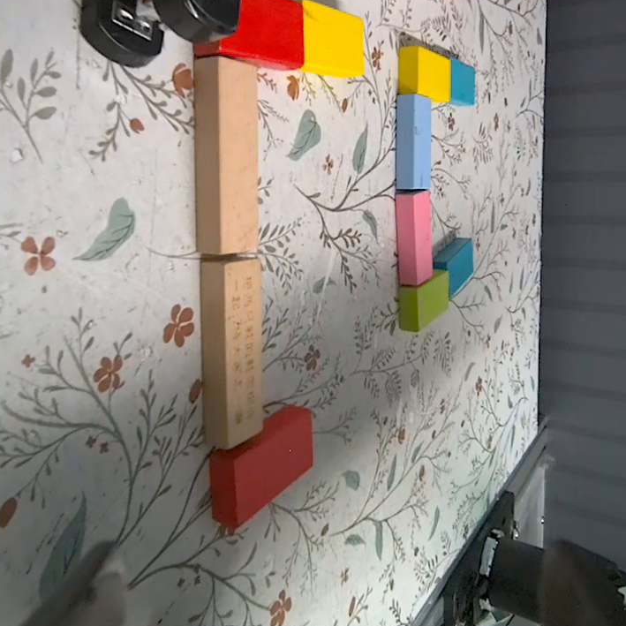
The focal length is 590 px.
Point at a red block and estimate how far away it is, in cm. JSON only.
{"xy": [252, 470], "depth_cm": 26.5}
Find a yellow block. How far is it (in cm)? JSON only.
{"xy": [335, 47], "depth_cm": 30.5}
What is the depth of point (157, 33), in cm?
21.6
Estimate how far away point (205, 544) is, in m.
0.260
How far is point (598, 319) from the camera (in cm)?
81.8
